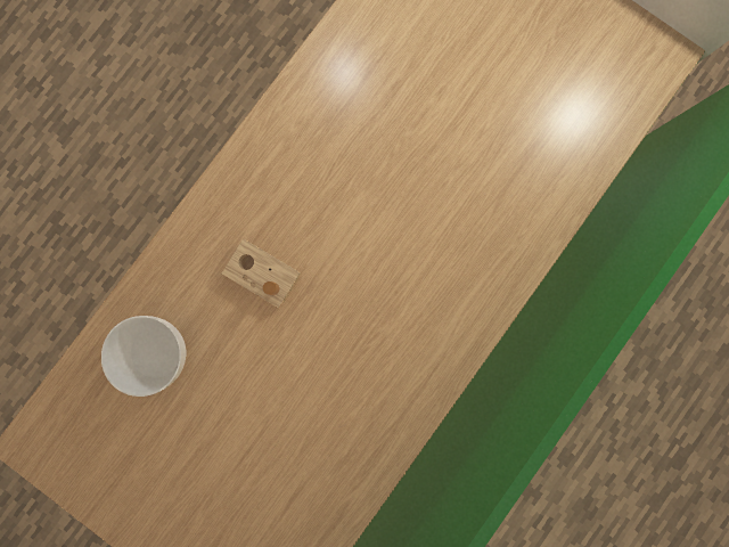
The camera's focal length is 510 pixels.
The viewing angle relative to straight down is 4°.
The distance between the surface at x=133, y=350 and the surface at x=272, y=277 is 284 mm.
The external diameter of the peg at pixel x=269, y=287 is 23 mm.
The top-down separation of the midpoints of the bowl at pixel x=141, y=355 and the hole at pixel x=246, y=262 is 230 mm.
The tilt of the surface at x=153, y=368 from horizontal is 0°.
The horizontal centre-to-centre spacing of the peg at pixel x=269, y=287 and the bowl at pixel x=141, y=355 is 241 mm.
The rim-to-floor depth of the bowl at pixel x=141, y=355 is 62 mm.
